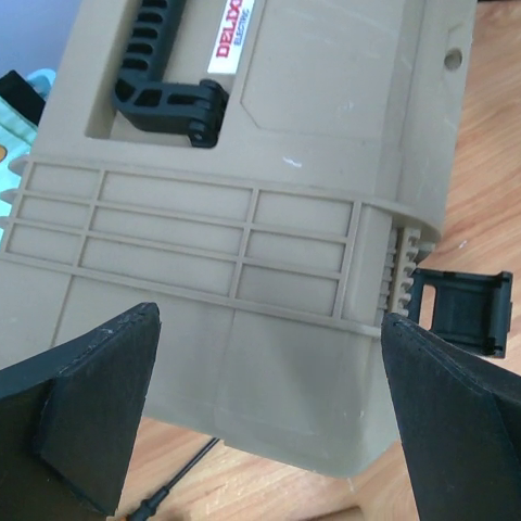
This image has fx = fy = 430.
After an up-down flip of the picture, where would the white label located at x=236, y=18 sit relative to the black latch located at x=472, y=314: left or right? left
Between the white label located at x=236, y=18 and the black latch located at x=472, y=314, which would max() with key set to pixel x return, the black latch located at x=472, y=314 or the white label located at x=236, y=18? the black latch
